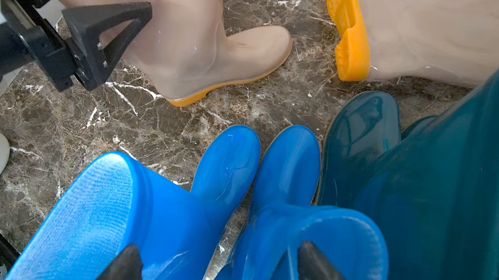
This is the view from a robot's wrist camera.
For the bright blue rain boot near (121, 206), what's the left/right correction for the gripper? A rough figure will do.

Left: 5 cm.

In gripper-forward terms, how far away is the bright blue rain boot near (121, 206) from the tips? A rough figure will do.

2 cm.

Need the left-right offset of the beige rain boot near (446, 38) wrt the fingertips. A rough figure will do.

Right: 33 cm.

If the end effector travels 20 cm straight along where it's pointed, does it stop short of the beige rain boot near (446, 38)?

Yep.

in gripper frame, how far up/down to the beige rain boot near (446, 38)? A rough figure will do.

Up: 4 cm.

